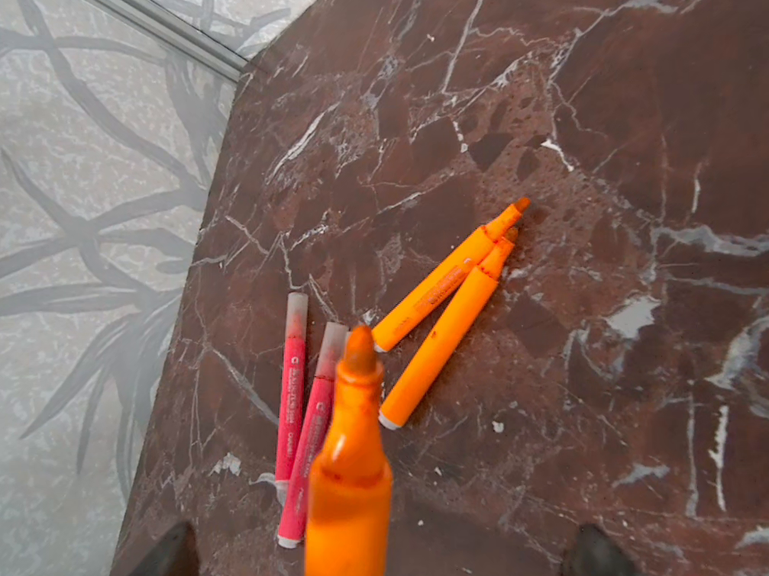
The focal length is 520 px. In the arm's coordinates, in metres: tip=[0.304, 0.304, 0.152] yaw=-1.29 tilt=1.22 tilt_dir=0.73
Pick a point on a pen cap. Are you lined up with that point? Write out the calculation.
Pen cap: at (296, 320)
Going straight down, the gripper lands at: (370, 547)
Offset right in the picture ~ -0.231 m
Offset up in the picture ~ 0.158 m
Picture right, in the arm's axes = (cos(yaw), sin(yaw)) = (cos(-1.29), sin(-1.29)) = (0.277, -0.961)
Picture up, in the arm's axes = (-sin(yaw), cos(yaw)) = (0.961, 0.277)
Move = offset right * picture right + offset up * picture up = -0.231 * (0.277, -0.961) + 0.158 * (0.961, 0.277) = (0.088, 0.266) m
Goal = tip + move = (0.304, 0.304) + (0.088, 0.266) = (0.392, 0.570) m
Length of the move = sqrt(0.088**2 + 0.266**2) = 0.280 m
Lined up (within 0.02 m)? 0.280 >= 0.02, so no
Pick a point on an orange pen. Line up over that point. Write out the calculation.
Orange pen: at (469, 253)
Going straight down, the gripper lands at: (370, 547)
Offset right in the picture ~ -0.064 m (as if seen from straight overhead; perspective puts the point's pixel right of the landing spot)
Offset up in the picture ~ 0.136 m
Picture right, in the arm's axes = (cos(yaw), sin(yaw)) = (cos(-1.29), sin(-1.29)) = (0.277, -0.961)
Picture up, in the arm's axes = (-sin(yaw), cos(yaw)) = (0.961, 0.277)
Move = offset right * picture right + offset up * picture up = -0.064 * (0.277, -0.961) + 0.136 * (0.961, 0.277) = (0.113, 0.099) m
Goal = tip + move = (0.304, 0.304) + (0.113, 0.099) = (0.417, 0.403) m
Length of the move = sqrt(0.113**2 + 0.099**2) = 0.150 m
Lined up to begin with (within 0.02 m)? 0.150 >= 0.02, so no
